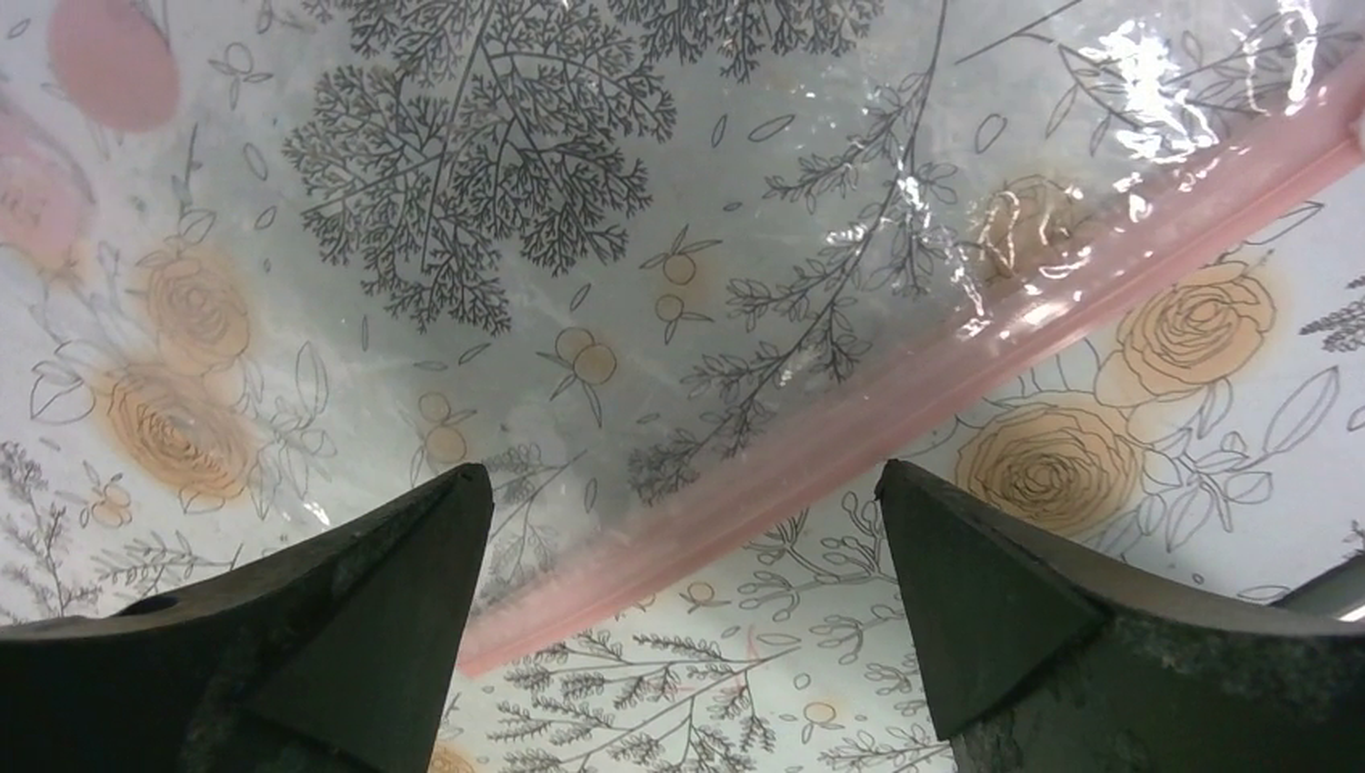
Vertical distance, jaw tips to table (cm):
1.7
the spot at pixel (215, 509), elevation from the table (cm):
0.0
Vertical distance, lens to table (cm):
13.9
